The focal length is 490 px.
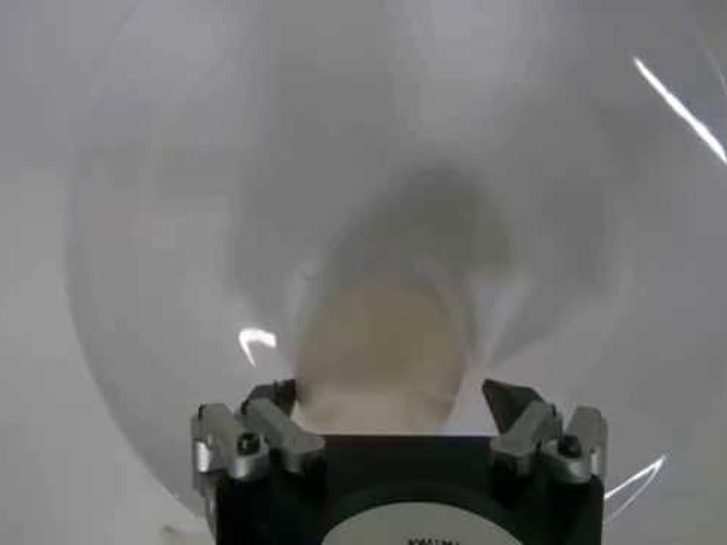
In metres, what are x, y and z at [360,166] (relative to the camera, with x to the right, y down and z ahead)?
(-0.001, -0.051, 0.240)

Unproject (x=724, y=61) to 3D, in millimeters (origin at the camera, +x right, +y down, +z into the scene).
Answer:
(181, -105, 242)

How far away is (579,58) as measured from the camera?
0.758 ft

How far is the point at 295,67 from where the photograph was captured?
233 mm

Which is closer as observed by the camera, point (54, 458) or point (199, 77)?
point (199, 77)

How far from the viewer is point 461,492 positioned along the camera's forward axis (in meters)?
0.14

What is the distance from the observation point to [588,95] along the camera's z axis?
23.4cm

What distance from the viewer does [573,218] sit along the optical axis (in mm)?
241

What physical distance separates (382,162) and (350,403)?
0.12 meters

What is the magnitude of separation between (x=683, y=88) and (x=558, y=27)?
0.208ft

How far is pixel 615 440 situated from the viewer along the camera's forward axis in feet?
0.82

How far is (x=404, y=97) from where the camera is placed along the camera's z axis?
0.24m

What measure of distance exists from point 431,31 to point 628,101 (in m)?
0.10

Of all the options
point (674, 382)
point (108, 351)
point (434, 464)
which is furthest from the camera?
point (674, 382)

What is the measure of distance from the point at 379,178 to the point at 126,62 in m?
0.12

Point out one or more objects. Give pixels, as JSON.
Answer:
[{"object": "baozi", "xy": [379, 348]}]

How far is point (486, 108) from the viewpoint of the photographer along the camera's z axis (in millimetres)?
237

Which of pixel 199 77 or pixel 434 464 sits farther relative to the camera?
pixel 199 77
